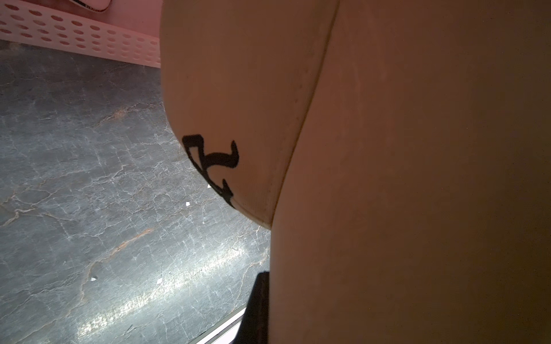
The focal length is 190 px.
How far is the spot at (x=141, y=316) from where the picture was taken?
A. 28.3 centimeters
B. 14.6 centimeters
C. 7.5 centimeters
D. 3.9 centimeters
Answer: A
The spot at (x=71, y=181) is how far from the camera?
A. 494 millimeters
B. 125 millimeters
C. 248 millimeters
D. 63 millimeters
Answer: C
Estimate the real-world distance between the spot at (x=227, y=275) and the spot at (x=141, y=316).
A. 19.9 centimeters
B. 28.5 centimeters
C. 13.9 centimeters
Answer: C
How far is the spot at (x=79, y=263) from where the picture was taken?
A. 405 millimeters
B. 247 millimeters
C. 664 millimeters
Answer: B
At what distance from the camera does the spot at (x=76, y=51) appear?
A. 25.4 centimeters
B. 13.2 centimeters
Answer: A
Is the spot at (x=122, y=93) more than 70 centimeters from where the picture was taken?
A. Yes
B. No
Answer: B
